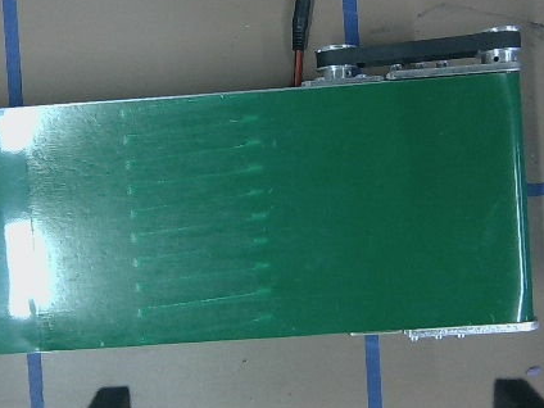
### Compared with the surface at [295, 241], is the surface at [384, 400] farther from the camera?
A. Yes
B. No
A

### Tell me how far into the scene the surface at [323, 25] sits, measured from the camera.
A. 412 mm
B. 249 mm
C. 683 mm
A

### The surface at [438, 94] or the surface at [465, 31], farther from camera?
A. the surface at [465, 31]
B. the surface at [438, 94]
A

### Is it the case that the surface at [28, 3] is closer to the camera than the surface at [181, 186]?
A. No
B. Yes
A

### How far apart, point to point, are the surface at [438, 94] and the surface at [384, 400]?
A. 630 mm
B. 374 mm
C. 222 mm
D. 132 mm
C

